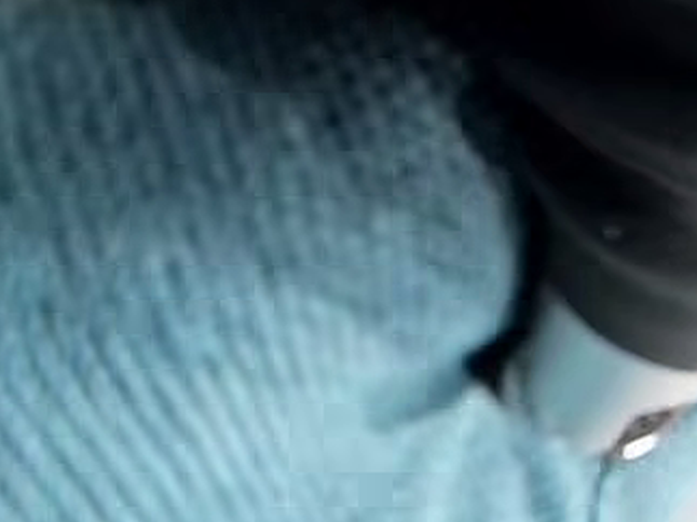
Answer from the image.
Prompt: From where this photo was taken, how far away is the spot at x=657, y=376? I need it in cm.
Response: around 6.8 centimeters

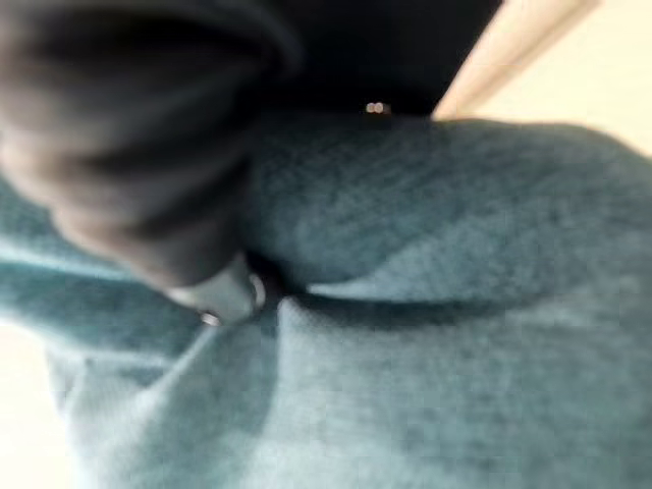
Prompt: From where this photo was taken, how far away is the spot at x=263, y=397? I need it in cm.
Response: around 8.3 centimeters

